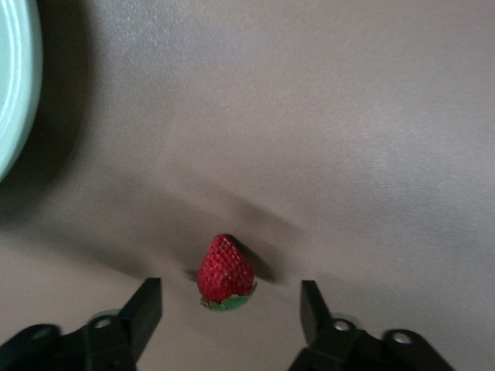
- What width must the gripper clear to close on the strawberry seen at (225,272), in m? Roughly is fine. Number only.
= 0.03
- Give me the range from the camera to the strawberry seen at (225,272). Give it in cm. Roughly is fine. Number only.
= 15
